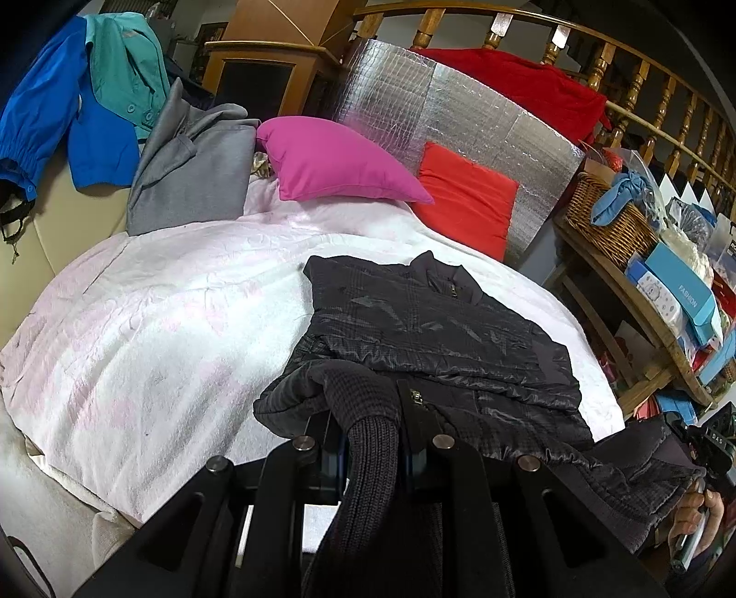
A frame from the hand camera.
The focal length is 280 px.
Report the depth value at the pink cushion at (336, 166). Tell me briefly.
It's about 0.487 meters away.
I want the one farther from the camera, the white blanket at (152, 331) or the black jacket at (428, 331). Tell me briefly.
The black jacket, it's more distant.
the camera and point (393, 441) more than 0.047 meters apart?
yes
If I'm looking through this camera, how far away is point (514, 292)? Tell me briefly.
It's roughly 0.713 meters from the lens.
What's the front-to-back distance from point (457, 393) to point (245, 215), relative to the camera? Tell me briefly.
0.214 meters.
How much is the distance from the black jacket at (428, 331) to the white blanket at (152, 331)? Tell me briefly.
My estimate is 0.368 meters.
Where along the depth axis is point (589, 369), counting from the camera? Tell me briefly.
Roughly 0.587 meters.
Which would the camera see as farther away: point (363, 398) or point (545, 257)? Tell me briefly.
Farther: point (545, 257)
